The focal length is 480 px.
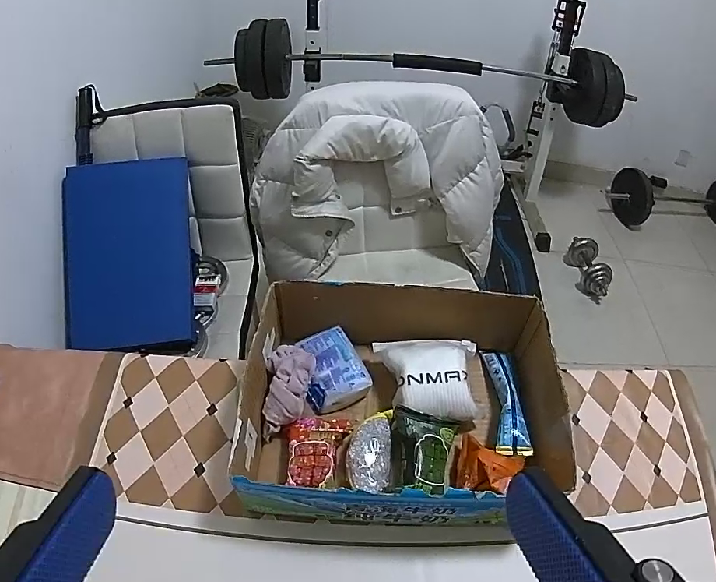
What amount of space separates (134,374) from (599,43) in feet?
6.789

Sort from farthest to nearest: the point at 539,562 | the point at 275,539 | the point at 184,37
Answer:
the point at 184,37 > the point at 275,539 > the point at 539,562

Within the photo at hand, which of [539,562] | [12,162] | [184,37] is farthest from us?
[184,37]

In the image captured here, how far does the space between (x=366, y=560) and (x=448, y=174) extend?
2.581ft

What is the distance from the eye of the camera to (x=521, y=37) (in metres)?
1.658

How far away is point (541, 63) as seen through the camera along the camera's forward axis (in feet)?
5.678

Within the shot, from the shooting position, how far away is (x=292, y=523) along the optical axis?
0.429 metres

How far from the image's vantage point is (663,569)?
0.064m

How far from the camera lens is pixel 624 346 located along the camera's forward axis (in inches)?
56.53

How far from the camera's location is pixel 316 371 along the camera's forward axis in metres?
0.525

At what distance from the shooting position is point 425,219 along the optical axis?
1.076 m

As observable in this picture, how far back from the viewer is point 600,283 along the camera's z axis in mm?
1544

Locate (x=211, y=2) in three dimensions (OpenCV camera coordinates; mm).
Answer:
(-529, -1128, 1537)

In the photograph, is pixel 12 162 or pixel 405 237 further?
pixel 405 237

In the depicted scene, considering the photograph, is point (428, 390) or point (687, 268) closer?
point (428, 390)

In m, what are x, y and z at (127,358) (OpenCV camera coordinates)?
(-0.296, 0.084, 0.558)

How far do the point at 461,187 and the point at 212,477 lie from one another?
30.44 inches

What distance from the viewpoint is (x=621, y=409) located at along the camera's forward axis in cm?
53.3

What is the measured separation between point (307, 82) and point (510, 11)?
860 millimetres

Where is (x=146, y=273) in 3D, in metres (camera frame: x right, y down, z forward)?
(-0.418, -0.041, 0.884)

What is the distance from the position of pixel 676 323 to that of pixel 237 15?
2.031 m

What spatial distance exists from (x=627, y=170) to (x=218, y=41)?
5.916 feet
